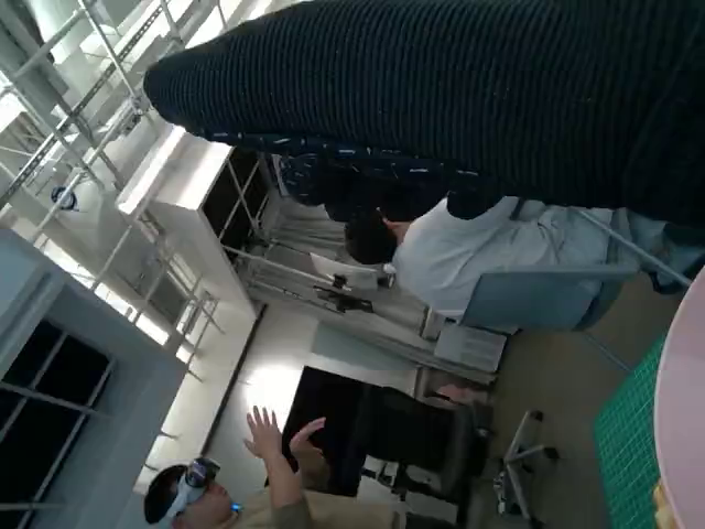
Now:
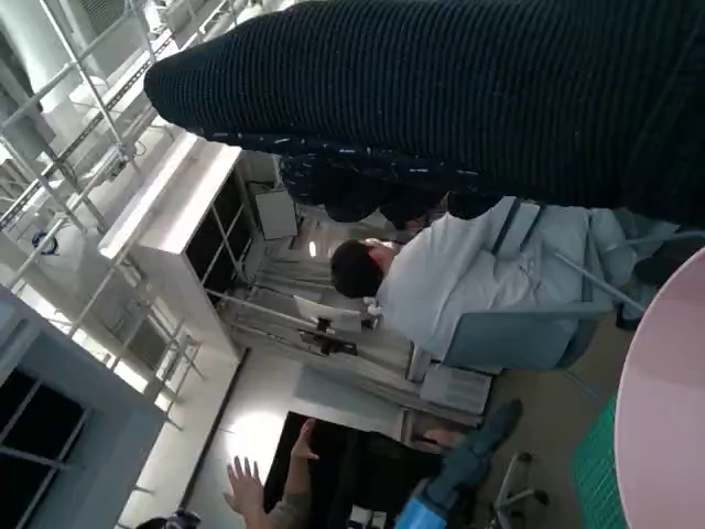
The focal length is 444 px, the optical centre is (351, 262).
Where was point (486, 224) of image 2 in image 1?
hidden
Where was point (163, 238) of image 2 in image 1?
[180, 194]
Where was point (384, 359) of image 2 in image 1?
[400, 317]
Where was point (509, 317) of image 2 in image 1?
[530, 278]
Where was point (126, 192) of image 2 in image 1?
[141, 147]
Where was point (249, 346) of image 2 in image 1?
[266, 302]
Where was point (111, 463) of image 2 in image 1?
[137, 410]
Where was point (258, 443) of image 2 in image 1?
[275, 395]
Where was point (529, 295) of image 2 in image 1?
[550, 255]
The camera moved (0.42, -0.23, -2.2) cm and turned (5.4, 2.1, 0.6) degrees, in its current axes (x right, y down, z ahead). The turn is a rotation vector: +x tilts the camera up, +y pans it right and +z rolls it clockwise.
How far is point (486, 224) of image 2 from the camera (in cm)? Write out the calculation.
Match in image 1: hidden, so can't triangulate
Depth ≈ 142.0 cm
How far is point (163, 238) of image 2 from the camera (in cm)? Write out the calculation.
Match in image 1: (180, 194)
Lens distortion: small
Without the rotation = (180, 194) rotated by (-5.4, -2.1, -0.6) degrees = (162, 238)
Shift in x = 162 - 163 = -1 px, too small to triangulate
Depth ≈ 323.6 cm
